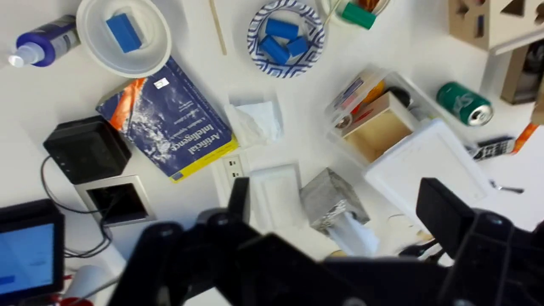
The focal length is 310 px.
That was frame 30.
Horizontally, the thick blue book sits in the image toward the left.
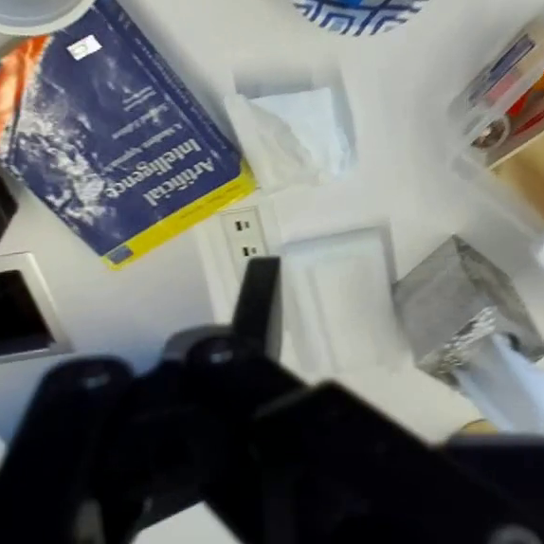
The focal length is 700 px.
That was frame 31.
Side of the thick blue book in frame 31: left.
